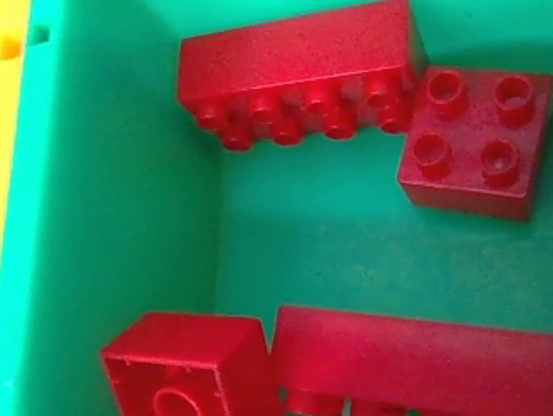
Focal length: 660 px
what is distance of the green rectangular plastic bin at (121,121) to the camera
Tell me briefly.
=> The green rectangular plastic bin at (121,121) appears at a camera distance of 16 cm.
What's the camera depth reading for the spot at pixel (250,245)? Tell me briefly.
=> The spot at pixel (250,245) appears at a camera distance of 20 cm.
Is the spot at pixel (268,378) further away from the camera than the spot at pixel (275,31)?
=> Nope
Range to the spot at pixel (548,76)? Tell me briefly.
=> From the viewpoint of this photo, the spot at pixel (548,76) is 16 cm away.
